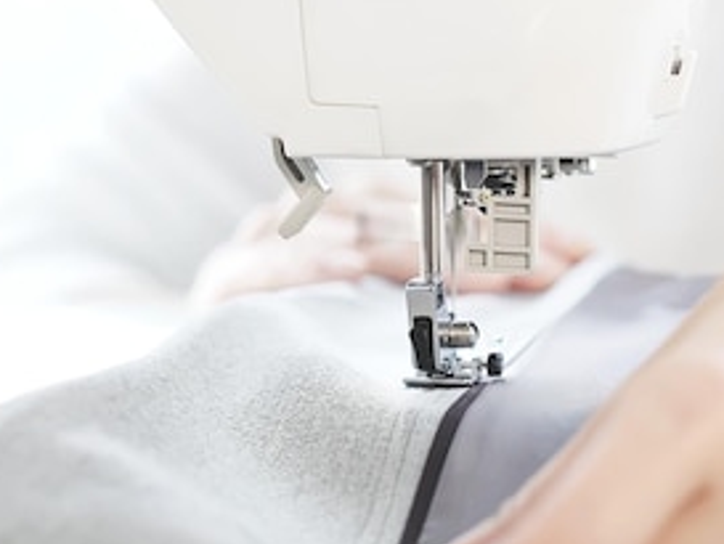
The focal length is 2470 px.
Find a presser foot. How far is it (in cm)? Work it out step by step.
Pixel: (444, 343)
Edges: (407, 285), (473, 383)
Apparent size = √((473 - 407)² + (383 - 285)²) = 118 px
Physical size ≈ 3.0 cm
Distance = focal length · physical size / apparent size = 2470 · 3.0 / 118 = 62.8 cm
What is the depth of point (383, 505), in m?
0.56
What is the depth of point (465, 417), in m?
0.59
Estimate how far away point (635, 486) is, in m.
0.45
